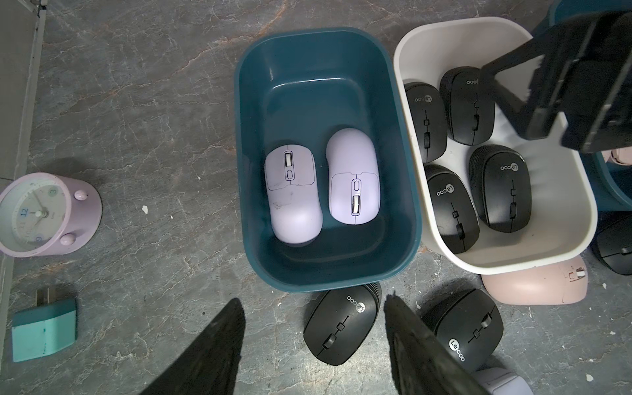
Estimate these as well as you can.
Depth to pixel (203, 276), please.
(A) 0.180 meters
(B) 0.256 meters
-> (B) 0.256 meters
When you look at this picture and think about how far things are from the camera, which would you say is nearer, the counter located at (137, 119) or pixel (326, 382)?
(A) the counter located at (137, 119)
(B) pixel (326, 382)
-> (B) pixel (326, 382)
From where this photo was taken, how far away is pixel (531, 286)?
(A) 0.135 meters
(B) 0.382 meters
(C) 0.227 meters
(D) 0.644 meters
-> (C) 0.227 meters
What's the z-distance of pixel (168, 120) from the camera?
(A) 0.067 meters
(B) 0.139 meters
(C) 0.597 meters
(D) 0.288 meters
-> (D) 0.288 meters
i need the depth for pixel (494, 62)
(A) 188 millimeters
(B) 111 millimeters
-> (A) 188 millimeters
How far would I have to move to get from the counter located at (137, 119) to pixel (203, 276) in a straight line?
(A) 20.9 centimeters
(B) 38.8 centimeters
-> (A) 20.9 centimeters
